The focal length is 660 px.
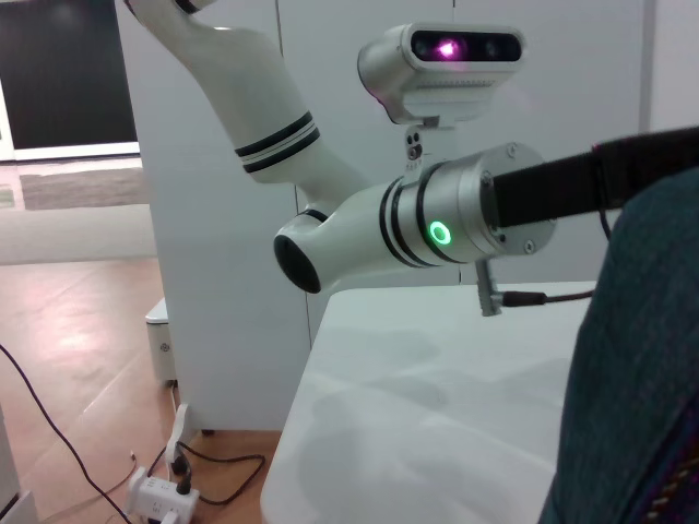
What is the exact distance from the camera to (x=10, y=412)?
7.812ft

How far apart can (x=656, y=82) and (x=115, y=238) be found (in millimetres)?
3841

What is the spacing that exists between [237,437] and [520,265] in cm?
120.2

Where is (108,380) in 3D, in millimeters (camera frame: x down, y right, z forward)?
(456, -970, 2606)

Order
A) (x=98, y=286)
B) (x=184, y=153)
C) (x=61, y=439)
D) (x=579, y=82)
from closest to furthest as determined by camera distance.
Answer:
(x=579, y=82) → (x=184, y=153) → (x=61, y=439) → (x=98, y=286)

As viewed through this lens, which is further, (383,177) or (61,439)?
(61,439)

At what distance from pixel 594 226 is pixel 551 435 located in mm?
872

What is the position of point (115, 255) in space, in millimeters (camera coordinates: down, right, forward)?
(-51, -1543, 4252)

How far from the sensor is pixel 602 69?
115.2cm

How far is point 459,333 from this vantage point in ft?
2.00

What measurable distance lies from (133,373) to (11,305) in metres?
1.24

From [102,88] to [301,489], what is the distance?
4327 millimetres

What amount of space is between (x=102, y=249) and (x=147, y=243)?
291 mm

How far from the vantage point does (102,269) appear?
13.181 feet

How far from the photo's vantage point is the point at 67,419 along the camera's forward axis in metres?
2.33

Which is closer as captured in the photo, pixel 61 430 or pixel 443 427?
pixel 443 427

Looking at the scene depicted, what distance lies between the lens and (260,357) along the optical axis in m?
1.86

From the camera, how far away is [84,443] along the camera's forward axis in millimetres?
2171

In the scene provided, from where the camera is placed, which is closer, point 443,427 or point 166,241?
point 443,427

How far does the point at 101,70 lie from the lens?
13.713ft

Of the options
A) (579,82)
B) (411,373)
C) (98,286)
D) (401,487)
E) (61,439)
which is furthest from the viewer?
(98,286)

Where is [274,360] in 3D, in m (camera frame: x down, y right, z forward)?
(0.272, -0.231, 1.857)

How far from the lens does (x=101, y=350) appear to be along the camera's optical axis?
113.23 inches
